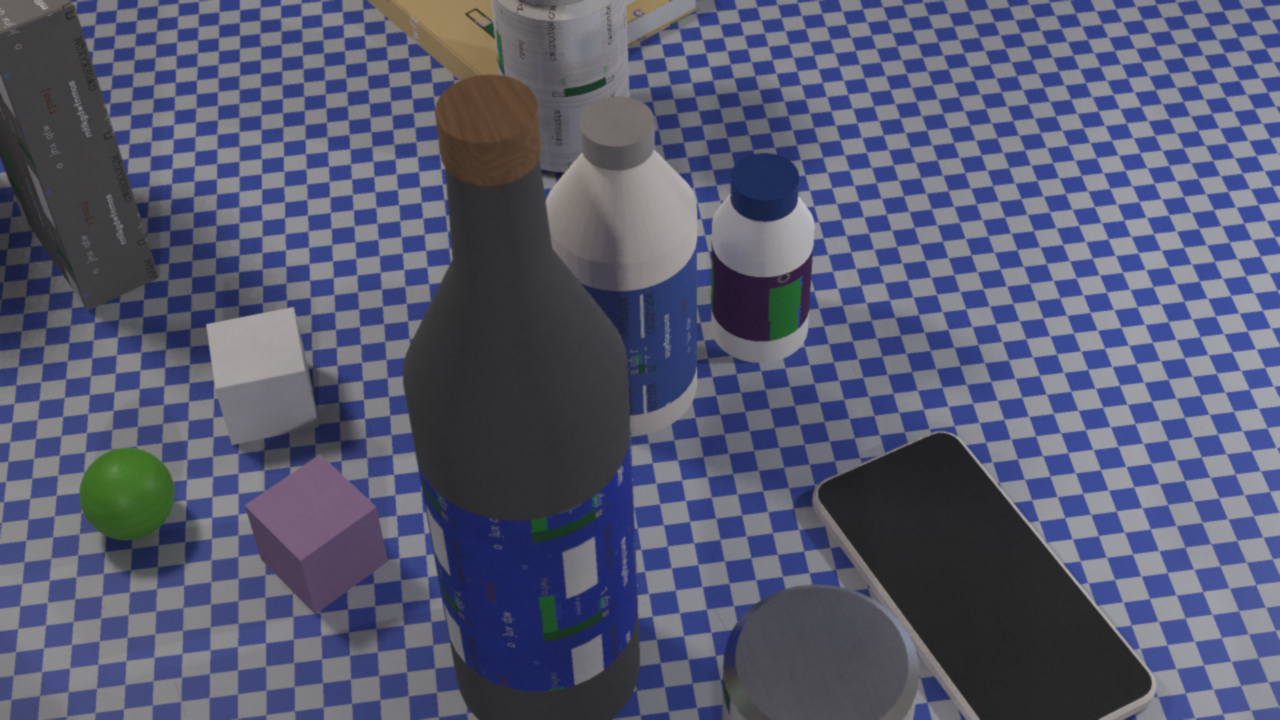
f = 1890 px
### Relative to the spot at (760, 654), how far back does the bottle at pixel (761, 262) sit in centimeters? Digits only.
19.7

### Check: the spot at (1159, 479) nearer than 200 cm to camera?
Yes

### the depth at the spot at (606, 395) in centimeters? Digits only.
62.2

